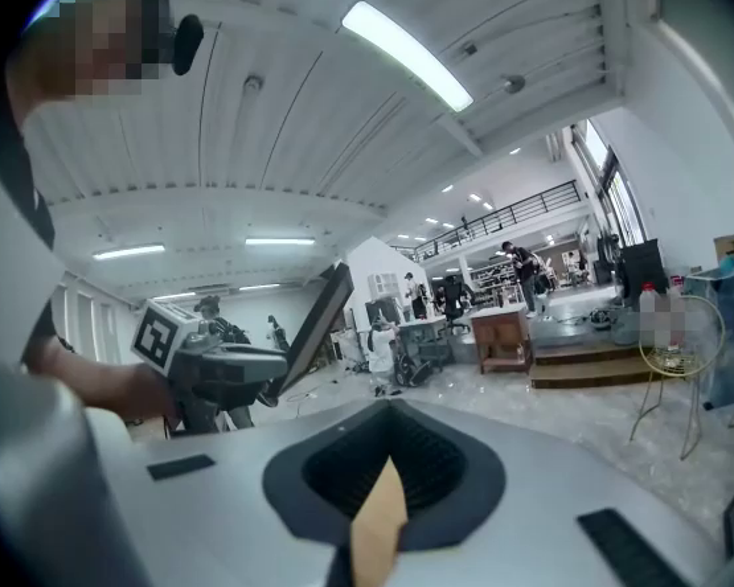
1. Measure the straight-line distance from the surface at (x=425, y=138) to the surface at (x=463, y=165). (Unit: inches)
27.5 in
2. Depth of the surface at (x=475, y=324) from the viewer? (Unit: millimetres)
2229 mm
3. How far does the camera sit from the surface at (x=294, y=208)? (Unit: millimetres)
2872 mm
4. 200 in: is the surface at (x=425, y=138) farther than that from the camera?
Nope
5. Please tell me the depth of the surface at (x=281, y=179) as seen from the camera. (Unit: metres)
2.274 m
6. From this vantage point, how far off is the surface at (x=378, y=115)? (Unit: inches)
63.9 in
